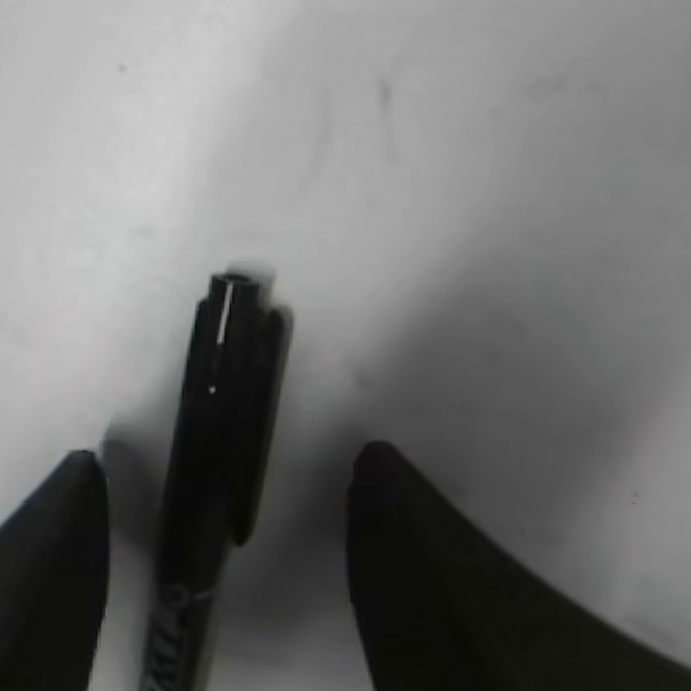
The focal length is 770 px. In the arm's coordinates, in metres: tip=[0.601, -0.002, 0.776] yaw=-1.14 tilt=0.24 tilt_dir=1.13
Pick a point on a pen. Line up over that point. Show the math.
Pen: pixel (231, 394)
Going straight down, the gripper lands at: (229, 510)
Gap right in the image: about 0.002 m
Gap up in the image: about 0.022 m
Image right, in the arm's axes = (cos(yaw), sin(yaw)) = (cos(-1.14), sin(-1.14)) = (0.418, -0.909)
Image up, in the arm's axes = (-sin(yaw), cos(yaw)) = (0.909, 0.418)
Move = gap right * image right + gap up * image up = 0.002 * (0.418, -0.909) + 0.022 * (0.909, 0.418) = (0.021, 0.007) m
Target = tip + move = (0.601, -0.002) + (0.021, 0.007) = (0.622, 0.005) m
Length of the move = sqrt(0.021^2 + 0.007^2) = 0.022 m
Lined up before the move (within 0.02 m)? 0.022 >= 0.02, so no
